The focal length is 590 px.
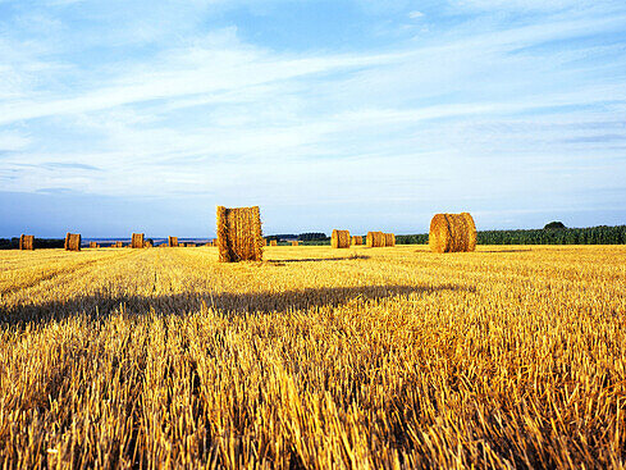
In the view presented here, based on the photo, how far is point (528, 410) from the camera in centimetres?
235

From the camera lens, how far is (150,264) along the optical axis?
1384cm

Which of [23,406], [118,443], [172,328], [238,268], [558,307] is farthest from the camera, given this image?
[238,268]

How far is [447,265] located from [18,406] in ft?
36.5

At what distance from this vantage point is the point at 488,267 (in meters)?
12.0

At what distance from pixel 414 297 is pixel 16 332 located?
3.61m

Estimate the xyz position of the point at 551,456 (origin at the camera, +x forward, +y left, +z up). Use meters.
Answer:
(1.93, -0.69, -0.66)

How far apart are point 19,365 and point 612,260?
13641mm

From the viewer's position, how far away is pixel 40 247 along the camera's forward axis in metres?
37.6

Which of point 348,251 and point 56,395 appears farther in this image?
point 348,251

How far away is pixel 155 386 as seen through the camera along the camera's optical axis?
2.40 meters

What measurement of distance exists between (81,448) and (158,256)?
18.4 m

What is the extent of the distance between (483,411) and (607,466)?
45 centimetres

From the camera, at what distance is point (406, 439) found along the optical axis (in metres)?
2.03

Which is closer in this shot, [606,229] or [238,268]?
[238,268]

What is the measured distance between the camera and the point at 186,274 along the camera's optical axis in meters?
9.81

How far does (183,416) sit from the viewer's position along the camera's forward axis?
6.62 ft

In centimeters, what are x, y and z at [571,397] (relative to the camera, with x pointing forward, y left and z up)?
(245, -95, -62)

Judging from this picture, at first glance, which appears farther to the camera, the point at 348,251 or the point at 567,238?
the point at 567,238

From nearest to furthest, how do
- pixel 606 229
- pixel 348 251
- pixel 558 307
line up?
1. pixel 558 307
2. pixel 348 251
3. pixel 606 229

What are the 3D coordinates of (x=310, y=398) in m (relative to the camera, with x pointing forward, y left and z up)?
(2.22, 0.02, -0.61)

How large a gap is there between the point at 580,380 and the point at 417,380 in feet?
2.25

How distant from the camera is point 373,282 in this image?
7.79 metres
